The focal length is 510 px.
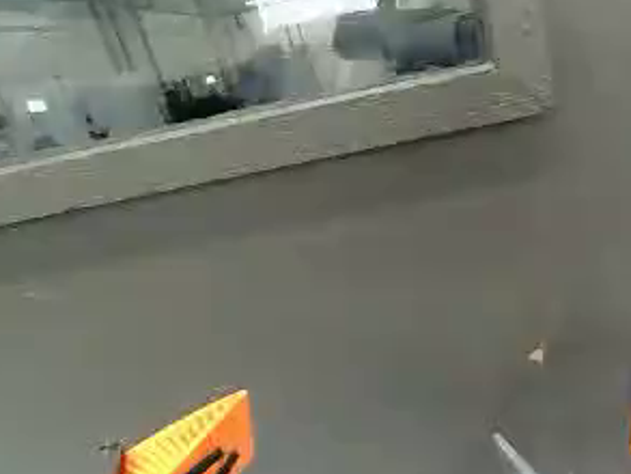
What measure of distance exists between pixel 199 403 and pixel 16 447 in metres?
0.10

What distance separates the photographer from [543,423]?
0.730ft

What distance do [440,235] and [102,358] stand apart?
0.541ft

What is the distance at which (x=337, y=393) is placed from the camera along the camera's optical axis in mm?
239

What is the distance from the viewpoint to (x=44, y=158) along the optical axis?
0.23m

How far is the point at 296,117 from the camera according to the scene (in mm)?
200

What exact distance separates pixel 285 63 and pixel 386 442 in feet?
0.57

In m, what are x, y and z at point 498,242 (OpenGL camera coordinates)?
(0.075, -0.002, -0.203)

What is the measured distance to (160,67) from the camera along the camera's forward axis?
21.5 centimetres

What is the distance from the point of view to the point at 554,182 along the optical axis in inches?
7.54

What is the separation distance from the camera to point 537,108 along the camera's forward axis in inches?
7.06

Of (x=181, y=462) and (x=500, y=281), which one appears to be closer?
(x=181, y=462)

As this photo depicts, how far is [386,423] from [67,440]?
0.515 feet

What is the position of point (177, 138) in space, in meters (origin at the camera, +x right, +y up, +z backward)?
(-0.049, 0.035, -0.212)

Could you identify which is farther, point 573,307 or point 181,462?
point 573,307

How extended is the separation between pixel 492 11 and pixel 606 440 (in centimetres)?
19.7

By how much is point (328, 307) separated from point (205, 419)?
3.06 inches

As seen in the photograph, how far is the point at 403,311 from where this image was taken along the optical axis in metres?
0.22

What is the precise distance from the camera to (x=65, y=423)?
0.27 m

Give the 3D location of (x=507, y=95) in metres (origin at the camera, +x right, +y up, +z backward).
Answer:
(0.069, 0.051, -0.180)
